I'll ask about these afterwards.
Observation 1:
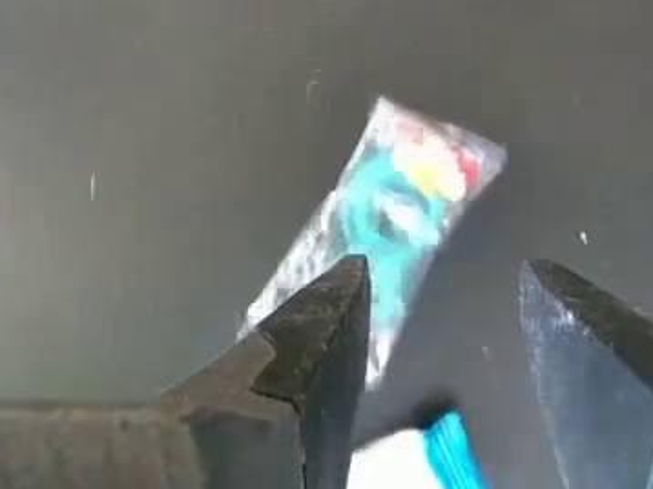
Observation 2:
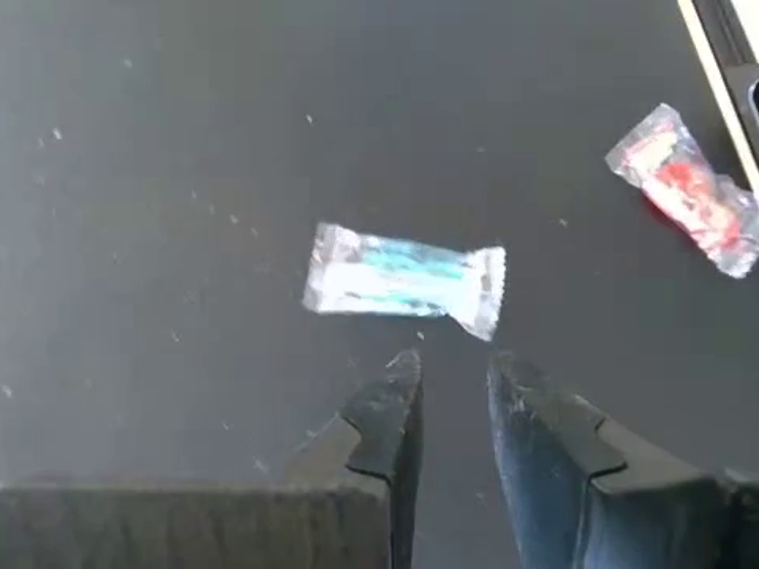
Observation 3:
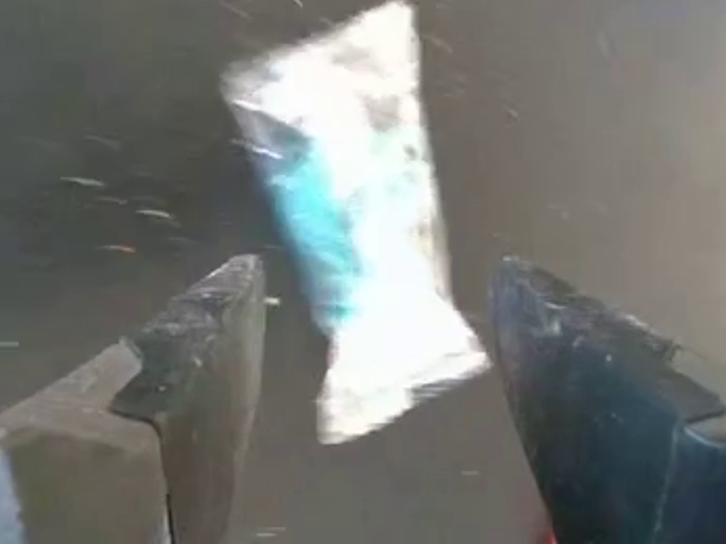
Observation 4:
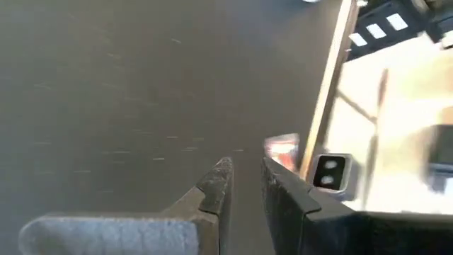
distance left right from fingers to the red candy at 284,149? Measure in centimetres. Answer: Right 5.6 centimetres.
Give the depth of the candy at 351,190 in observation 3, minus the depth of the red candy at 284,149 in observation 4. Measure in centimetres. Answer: -14.3 centimetres.
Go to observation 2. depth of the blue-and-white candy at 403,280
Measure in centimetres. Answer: 21.5 centimetres.
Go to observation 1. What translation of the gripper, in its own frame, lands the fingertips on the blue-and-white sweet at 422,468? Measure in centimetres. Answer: Left 0.4 centimetres / down 6.7 centimetres / forward 2.2 centimetres.
